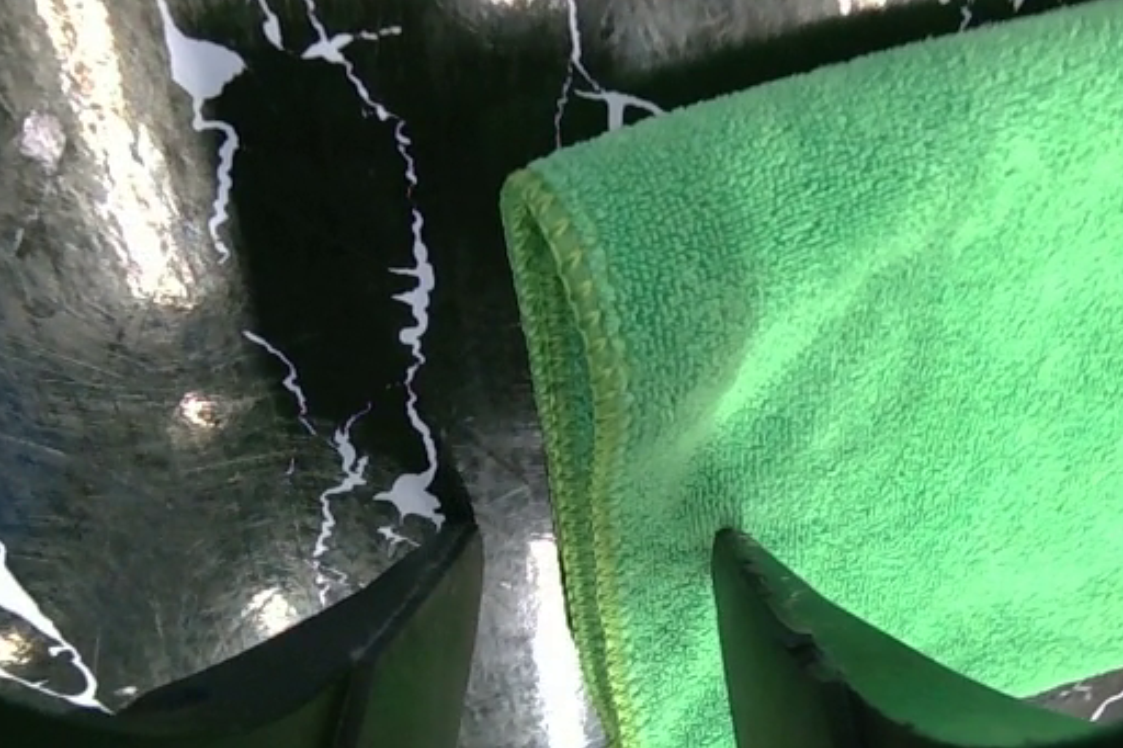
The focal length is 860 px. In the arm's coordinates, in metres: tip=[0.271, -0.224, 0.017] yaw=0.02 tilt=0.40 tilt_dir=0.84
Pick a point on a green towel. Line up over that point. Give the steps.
Green towel: at (935, 316)
Spot straight below the gripper: (593, 555)
Offset right in the picture ≈ 0.048 m
Offset up in the picture ≈ 0.045 m
Picture right, in the arm's axes = (cos(yaw), sin(yaw)) = (cos(0.02), sin(0.02)) = (1.000, 0.020)
Picture up, in the arm's axes = (-sin(yaw), cos(yaw)) = (-0.020, 1.000)
Move = offset right × picture right + offset up × picture up = 0.048 × (1.000, 0.020) + 0.045 × (-0.020, 1.000) = (0.047, 0.046) m
Goal = tip + move = (0.271, -0.224) + (0.047, 0.046) = (0.318, -0.178) m
Distance to move = √(0.047² + 0.046²) = 0.066 m
Lined up to begin with (within 0.02 m)? 0.066 ≥ 0.02, so no
